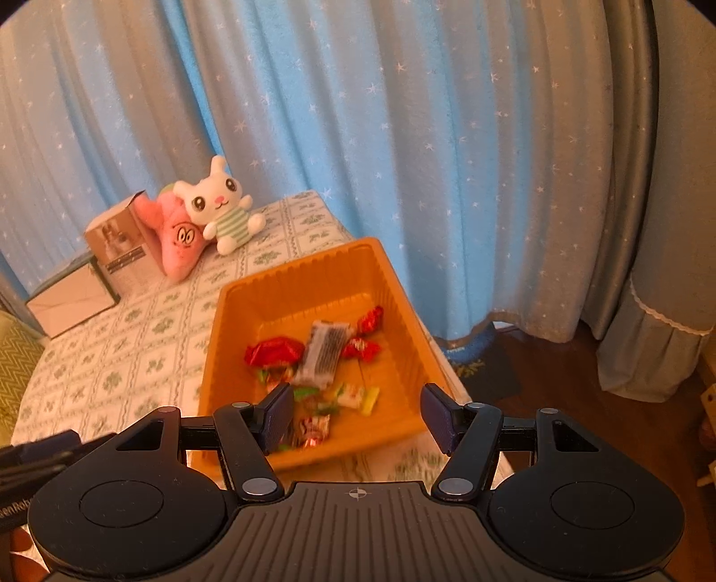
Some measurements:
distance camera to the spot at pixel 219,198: 23.0 in
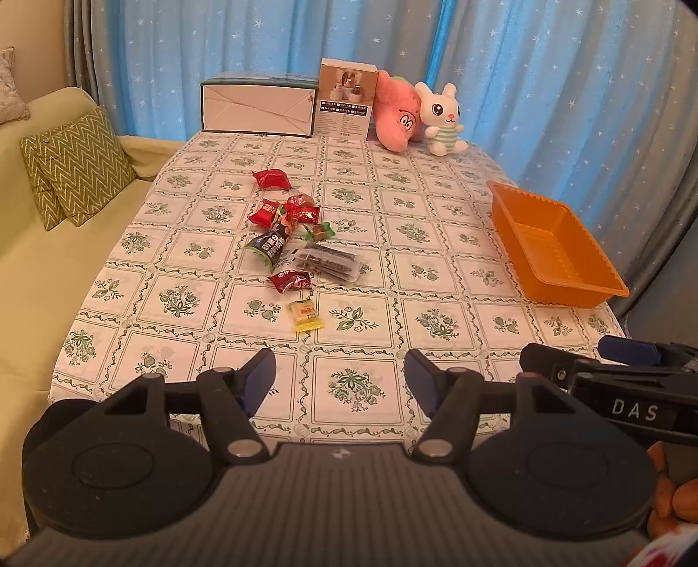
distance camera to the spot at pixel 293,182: 22.3 in
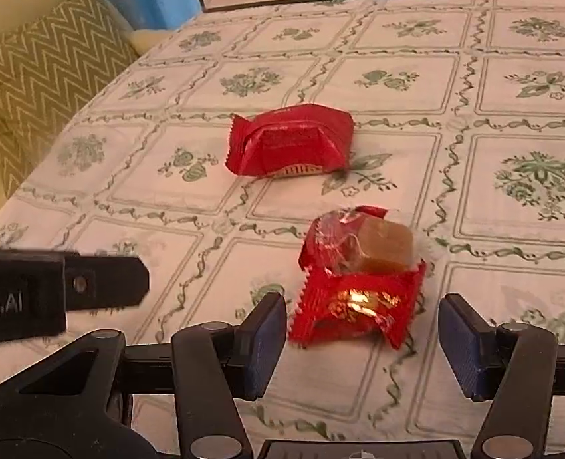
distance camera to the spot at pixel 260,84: 13.4 in
